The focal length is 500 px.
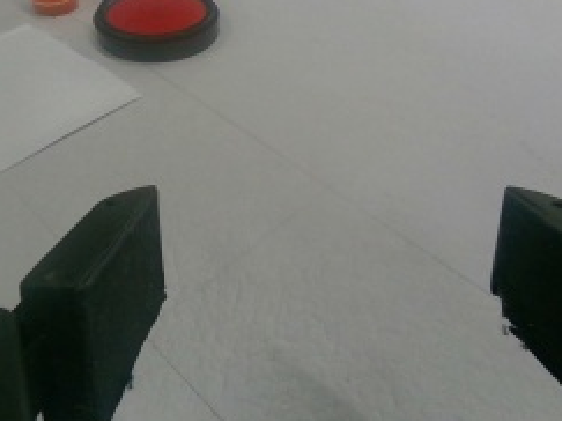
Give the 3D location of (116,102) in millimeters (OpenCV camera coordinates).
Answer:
(-79, -52, 240)

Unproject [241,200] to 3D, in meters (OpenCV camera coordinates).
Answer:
(-0.015, -0.004, 0.199)

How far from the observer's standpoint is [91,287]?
67mm

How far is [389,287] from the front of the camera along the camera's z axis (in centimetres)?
17.4

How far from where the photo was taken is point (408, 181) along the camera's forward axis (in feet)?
0.69

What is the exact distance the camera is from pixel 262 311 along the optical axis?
0.17m

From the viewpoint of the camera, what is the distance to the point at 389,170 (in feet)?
0.70

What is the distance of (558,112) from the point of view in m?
0.24

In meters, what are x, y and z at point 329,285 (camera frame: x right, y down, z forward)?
(0.017, 0.026, 0.174)

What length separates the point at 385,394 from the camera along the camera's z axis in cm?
14.9

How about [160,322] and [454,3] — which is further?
[454,3]

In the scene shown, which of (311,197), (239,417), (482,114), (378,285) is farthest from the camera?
(482,114)

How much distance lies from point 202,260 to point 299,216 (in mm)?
41

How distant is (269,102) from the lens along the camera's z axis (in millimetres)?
244

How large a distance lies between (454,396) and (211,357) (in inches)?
2.87

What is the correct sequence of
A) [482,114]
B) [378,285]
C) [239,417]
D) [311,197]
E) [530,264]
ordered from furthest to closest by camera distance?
[482,114]
[311,197]
[378,285]
[239,417]
[530,264]

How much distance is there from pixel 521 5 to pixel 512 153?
0.517 feet

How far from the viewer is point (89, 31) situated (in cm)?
28.5

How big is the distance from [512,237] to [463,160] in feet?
0.44

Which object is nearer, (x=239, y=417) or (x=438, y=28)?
(x=239, y=417)

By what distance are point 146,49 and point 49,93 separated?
0.05 meters

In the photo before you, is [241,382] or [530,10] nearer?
[241,382]

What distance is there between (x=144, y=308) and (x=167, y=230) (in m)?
0.10
